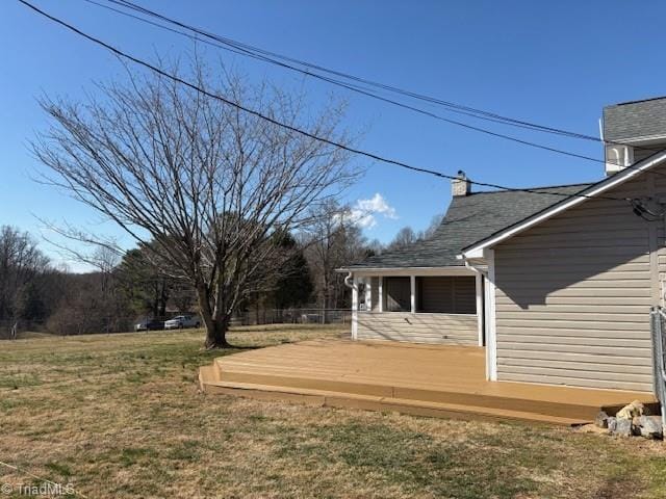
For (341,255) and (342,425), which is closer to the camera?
(342,425)

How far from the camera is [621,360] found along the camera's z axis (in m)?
6.22

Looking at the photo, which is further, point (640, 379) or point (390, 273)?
point (390, 273)

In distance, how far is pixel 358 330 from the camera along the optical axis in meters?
13.2

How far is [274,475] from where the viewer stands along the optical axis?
415 centimetres

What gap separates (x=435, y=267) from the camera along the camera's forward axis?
12.0 meters

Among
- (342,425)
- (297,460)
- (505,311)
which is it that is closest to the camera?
(297,460)

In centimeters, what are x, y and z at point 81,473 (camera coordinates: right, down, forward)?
(-220, 196, 417)

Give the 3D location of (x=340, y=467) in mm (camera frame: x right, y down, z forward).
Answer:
(70, 1968, 4309)

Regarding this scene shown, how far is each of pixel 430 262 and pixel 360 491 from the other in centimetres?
896

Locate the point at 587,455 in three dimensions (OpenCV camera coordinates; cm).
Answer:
(241, 196, 452)

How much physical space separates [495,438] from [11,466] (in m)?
4.72

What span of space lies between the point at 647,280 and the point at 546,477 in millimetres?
3459

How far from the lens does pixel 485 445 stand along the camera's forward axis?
16.0 ft

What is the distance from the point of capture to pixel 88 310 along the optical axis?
142 feet

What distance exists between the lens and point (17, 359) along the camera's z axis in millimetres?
12680

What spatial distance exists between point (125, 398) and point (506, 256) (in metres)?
6.03

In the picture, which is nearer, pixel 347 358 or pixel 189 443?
pixel 189 443

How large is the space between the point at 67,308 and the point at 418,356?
143 feet

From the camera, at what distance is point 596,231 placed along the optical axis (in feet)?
21.3

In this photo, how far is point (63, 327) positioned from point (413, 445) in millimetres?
43850

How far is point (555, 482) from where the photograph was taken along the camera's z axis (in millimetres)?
3932

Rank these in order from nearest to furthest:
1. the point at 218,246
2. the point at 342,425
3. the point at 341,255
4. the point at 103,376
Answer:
the point at 342,425
the point at 103,376
the point at 218,246
the point at 341,255
